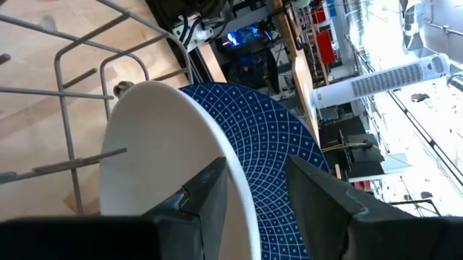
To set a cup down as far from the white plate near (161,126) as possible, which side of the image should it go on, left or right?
Right.
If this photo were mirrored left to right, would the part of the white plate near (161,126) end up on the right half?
Yes.
